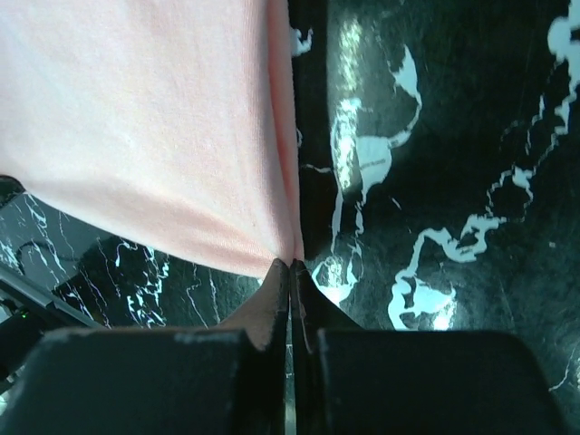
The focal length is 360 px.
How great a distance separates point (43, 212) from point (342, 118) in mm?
299

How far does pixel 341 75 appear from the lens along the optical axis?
116mm

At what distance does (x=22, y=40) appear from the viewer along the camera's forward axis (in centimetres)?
17.4

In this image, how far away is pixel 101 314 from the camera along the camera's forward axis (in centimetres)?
36.0

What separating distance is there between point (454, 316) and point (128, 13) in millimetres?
175

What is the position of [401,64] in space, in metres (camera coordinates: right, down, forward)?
(0.032, -0.047, 0.106)

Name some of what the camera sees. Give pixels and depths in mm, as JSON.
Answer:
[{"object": "pink cloth", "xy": [146, 127], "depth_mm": 161}]

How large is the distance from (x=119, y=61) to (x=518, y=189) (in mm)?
161

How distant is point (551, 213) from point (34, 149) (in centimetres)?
26.4

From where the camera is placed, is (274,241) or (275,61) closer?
(275,61)

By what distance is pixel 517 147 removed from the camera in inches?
3.97

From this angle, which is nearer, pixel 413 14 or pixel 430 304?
pixel 413 14

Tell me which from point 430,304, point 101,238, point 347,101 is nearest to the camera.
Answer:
point 347,101

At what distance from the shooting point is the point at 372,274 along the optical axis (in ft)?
0.496

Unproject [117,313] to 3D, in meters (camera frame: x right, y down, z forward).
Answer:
(-0.168, 0.087, 0.335)

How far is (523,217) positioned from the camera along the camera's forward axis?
10.9 cm

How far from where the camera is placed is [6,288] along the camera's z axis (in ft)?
1.608

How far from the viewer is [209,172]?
0.503 feet
